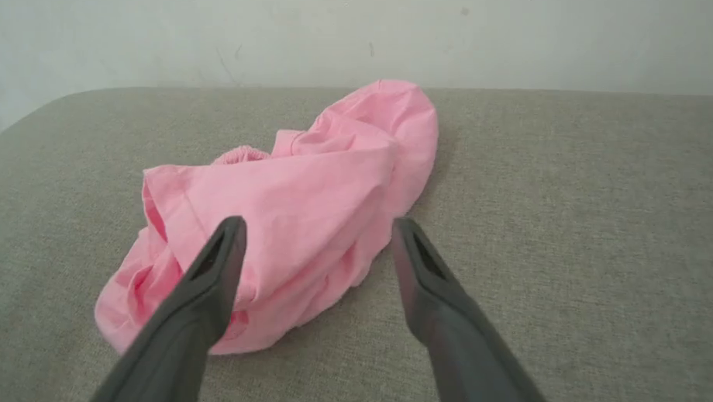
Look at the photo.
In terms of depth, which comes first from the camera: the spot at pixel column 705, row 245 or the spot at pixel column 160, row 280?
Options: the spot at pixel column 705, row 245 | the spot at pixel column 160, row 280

the spot at pixel column 160, row 280

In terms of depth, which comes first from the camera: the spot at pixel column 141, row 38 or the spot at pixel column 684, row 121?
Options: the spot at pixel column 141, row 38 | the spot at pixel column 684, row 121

the spot at pixel column 684, row 121

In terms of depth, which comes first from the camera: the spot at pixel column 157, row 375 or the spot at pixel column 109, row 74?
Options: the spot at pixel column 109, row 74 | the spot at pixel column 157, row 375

the spot at pixel column 157, row 375

